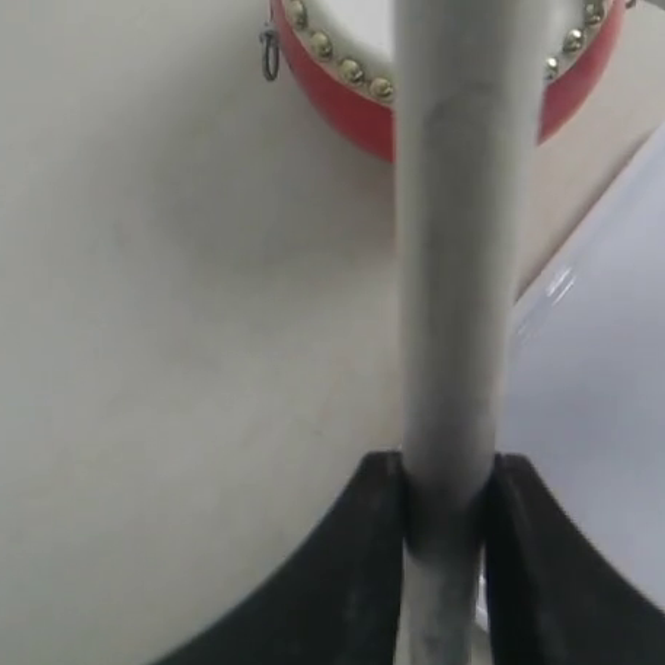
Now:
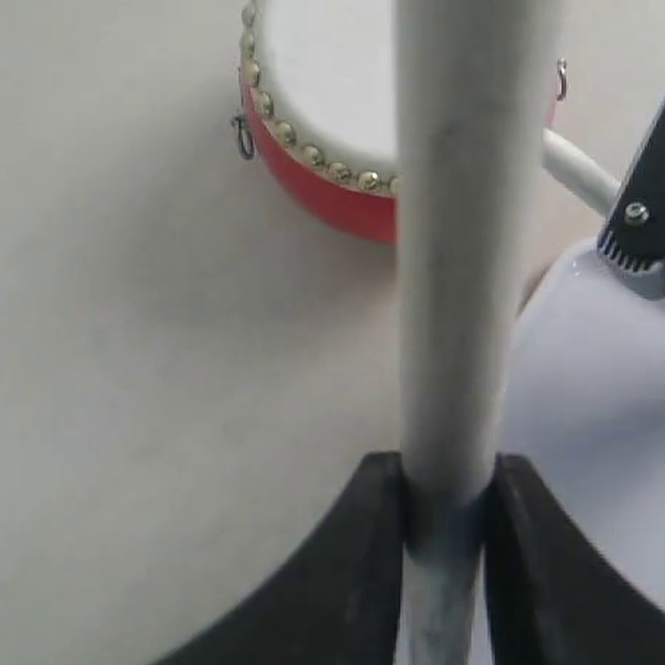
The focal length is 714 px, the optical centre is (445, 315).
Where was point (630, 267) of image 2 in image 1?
moved
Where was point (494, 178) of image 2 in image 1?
moved
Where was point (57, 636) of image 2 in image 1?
[89, 537]
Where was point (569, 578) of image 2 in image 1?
on the gripper
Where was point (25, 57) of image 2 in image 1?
out of view
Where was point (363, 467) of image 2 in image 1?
on the gripper
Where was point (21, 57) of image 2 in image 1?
out of view
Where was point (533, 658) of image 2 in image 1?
on the gripper
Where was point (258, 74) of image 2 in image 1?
out of view
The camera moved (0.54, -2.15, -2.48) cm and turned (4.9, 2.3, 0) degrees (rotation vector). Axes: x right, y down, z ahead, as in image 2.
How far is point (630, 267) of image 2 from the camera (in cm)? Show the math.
In image 1: it moved, so can't triangulate
Estimated depth ≈ 21.8 cm
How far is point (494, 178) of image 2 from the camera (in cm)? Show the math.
In image 1: it moved, so can't triangulate
Estimated depth ≈ 6.8 cm
